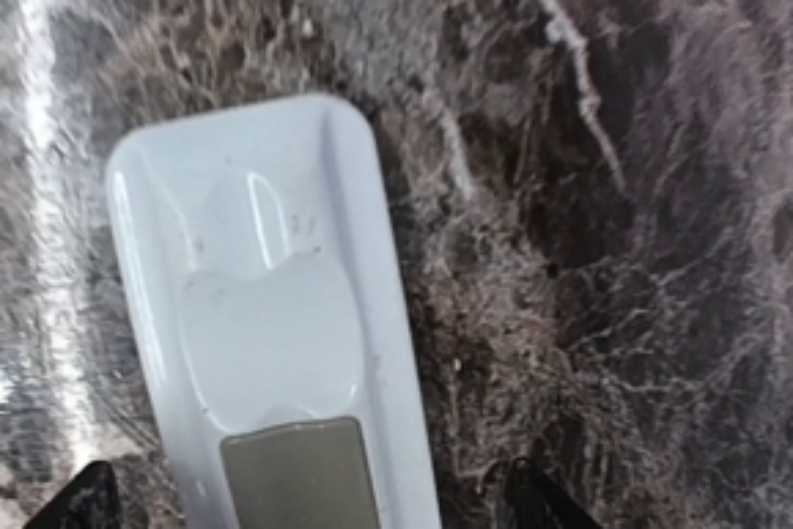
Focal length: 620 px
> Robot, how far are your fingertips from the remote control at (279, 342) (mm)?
26 mm
